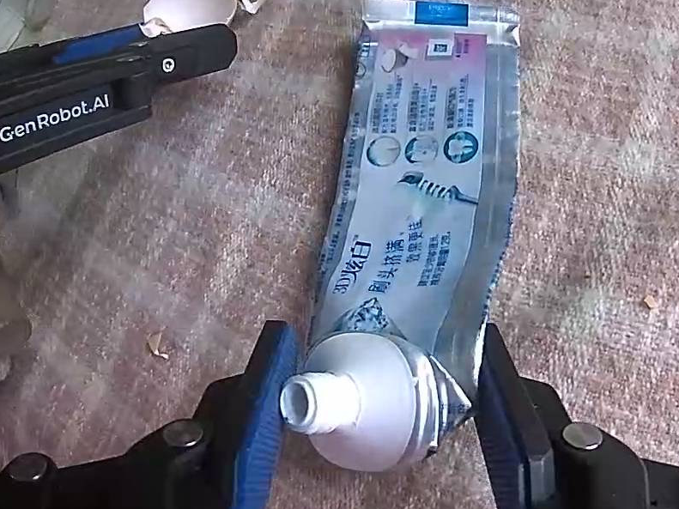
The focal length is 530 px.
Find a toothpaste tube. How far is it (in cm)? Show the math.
Position in the image: (419, 229)
Edge pixels: (331, 217), (502, 254)
Size in the image = √((502 − 331)² + (254 − 217)²) = 175 px
Actual size ≈ 5.0 cm
Depth = focal length × actual size ÷ size in the image = 530 × 5.0 ÷ 175 = 15.1 cm
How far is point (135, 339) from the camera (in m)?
0.184
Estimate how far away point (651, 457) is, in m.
0.103
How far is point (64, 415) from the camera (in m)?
0.181
